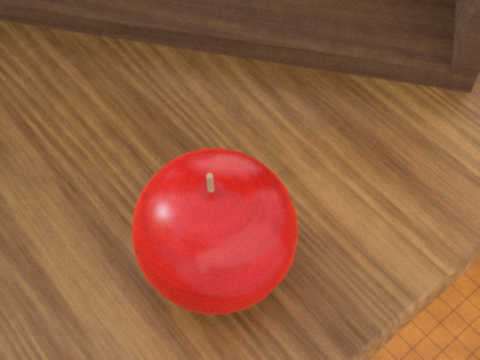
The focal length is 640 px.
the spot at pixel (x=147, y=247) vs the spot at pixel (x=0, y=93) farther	The spot at pixel (x=0, y=93).
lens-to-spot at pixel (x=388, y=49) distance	36.6 cm.
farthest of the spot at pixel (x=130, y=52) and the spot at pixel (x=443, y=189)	The spot at pixel (x=130, y=52).
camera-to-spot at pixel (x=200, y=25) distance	38.0 cm.
